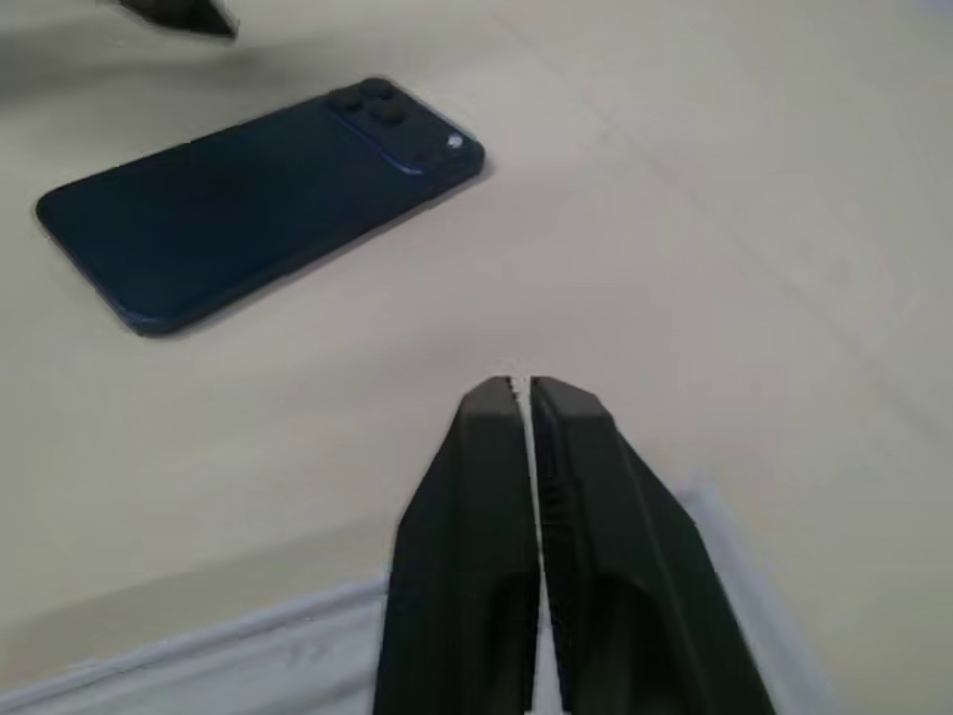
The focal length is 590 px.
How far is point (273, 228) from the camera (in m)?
0.20
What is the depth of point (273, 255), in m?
0.20
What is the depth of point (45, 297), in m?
0.19
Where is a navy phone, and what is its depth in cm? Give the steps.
Pixel: (352, 175)
Opposite edges: (83, 271), (464, 134)
Size in pixels = sqrt((464 - 83)^2 + (271 - 134)^2) = 405 px
Real size ≈ 15.0 cm
Distance from the camera = focal length * real size / size in pixels = 590 * 15.0 / 405 = 21.9 cm
